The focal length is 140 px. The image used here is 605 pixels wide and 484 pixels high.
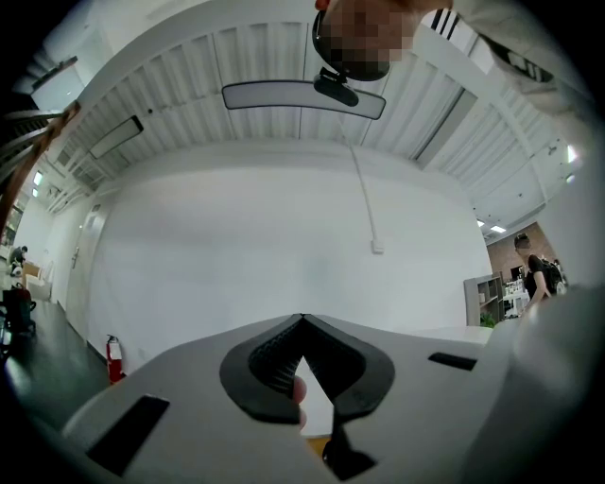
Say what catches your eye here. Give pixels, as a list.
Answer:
- fire extinguisher (113,357)

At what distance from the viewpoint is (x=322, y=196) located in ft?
3.613

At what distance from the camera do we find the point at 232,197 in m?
1.057

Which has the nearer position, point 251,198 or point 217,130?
point 251,198

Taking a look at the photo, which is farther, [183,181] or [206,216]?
[183,181]

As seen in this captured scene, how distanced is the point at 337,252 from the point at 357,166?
0.938m

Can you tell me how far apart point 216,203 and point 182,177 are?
64.5 cm

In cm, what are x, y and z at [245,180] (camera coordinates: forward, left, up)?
(112.5, 49.5, 54.9)

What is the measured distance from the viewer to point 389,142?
1.303m

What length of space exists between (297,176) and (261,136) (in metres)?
0.792

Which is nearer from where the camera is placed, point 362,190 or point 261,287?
point 261,287

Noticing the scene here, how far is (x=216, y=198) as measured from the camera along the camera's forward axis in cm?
104.8

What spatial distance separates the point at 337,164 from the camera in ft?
4.132

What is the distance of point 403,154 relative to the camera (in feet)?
4.647

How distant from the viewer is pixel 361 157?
1.334 meters

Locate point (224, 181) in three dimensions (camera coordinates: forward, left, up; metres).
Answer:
(1.117, 0.694, 0.557)

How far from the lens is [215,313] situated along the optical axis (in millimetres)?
756

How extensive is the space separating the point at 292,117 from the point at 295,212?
1.057 m
